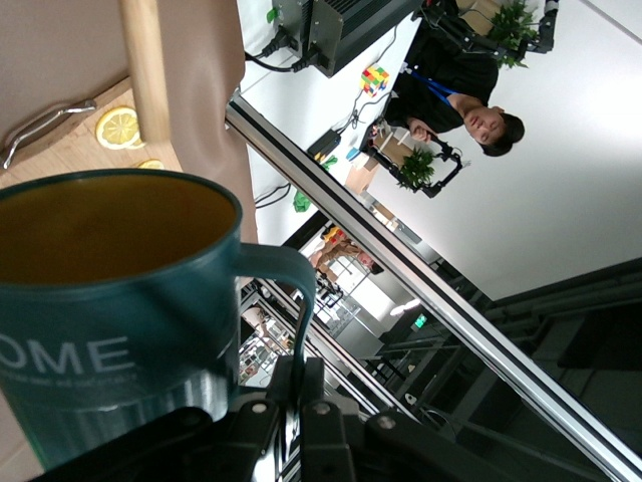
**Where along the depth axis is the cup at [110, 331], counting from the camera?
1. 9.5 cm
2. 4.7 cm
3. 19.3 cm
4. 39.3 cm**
1

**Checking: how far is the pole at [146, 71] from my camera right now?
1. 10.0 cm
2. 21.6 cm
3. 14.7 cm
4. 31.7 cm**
3

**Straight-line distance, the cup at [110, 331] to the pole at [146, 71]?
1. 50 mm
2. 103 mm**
2

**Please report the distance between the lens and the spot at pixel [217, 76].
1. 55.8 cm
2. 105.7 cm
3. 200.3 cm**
1

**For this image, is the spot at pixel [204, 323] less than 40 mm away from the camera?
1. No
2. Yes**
1

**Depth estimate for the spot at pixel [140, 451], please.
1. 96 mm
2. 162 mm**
1

